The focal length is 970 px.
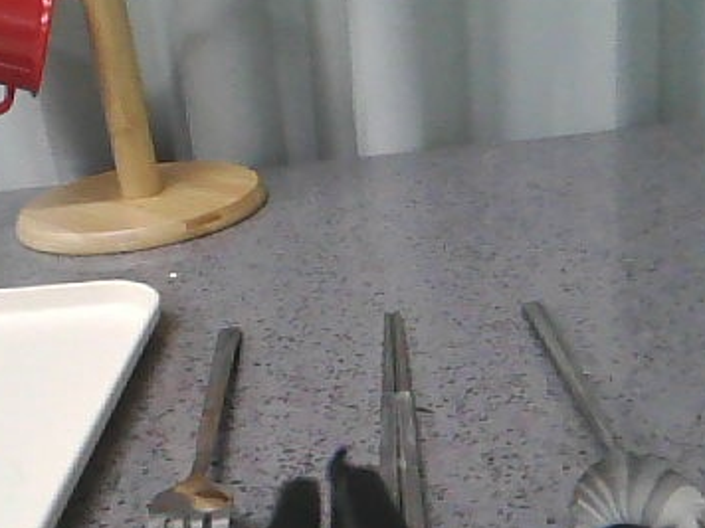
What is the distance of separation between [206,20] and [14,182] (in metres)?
0.185

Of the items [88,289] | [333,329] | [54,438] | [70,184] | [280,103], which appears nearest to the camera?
[54,438]

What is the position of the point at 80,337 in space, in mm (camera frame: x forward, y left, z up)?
(422, 119, -32)

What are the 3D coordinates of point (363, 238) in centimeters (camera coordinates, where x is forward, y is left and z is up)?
(51.1, -0.6, 1.3)

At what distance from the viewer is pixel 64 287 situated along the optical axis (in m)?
0.450

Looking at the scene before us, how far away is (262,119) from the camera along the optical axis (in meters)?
0.666

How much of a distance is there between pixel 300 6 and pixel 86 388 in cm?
35.5

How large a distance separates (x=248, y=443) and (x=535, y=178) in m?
0.307

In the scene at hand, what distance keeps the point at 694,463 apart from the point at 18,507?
208mm

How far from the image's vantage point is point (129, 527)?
29.1 cm

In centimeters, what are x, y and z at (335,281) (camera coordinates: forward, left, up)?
(45.9, 0.8, -0.8)

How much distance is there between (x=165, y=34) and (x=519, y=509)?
0.461 meters

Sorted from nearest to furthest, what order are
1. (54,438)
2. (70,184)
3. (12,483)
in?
1. (12,483)
2. (54,438)
3. (70,184)

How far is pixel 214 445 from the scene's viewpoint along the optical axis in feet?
1.072

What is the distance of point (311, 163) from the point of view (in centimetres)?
66.0

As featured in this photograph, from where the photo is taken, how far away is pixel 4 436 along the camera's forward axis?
0.348 metres

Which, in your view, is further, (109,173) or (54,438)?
(109,173)

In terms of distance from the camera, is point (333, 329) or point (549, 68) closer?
point (333, 329)

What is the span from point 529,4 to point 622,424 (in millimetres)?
387

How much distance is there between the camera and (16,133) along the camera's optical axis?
67.7cm

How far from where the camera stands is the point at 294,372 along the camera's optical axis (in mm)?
375

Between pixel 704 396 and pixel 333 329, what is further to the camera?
pixel 333 329

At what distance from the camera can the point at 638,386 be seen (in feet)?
1.119
